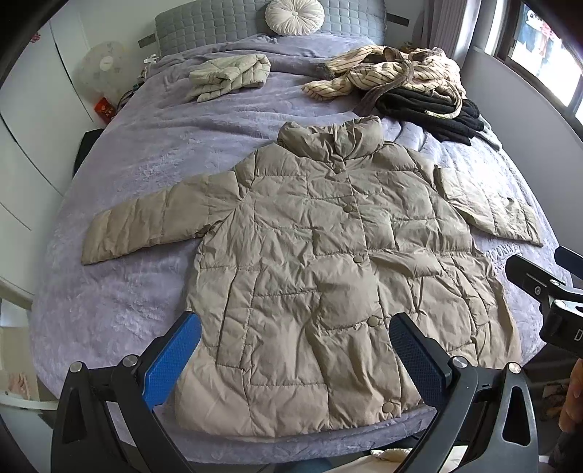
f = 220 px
Operator: distance camera the folded pale quilted jacket located at (229, 76)
Give it in centimetres. Leave out the unit.
Robot: 60.8
Operator: What is the depth separation between the point at (223, 302) and the purple bed cover located at (145, 163), the farther of the two (centimetres)? Leave out the unit.
Robot: 21.6
Operator: I want to know how far the large beige quilted puffer jacket located at (328, 262) is from the camera. Give it in centimetres. Leave out the unit.
Robot: 33.0
Operator: Tell me the distance between the folded pale quilted jacket located at (229, 76) and the point at (223, 302). Give it in centimetres. Leave out the unit.
Robot: 77.7
Operator: depth of the point at (395, 361)
Give it in centimetres. Leave out the unit.
Robot: 23.8
Operator: Based on this photo, what's the distance between the large beige quilted puffer jacket located at (328, 262) and the purple bed cover located at (145, 163) (centimetres)? Leave out the unit.
Robot: 58.0
Operator: Now find how far the point at (395, 361) is from the point at (278, 304). Give it in centimetres. Leave out the unit.
Robot: 17.5
Operator: camera to the point at (457, 241) distance pls
Give it in centimetres. Leave out the unit.
Robot: 33.3
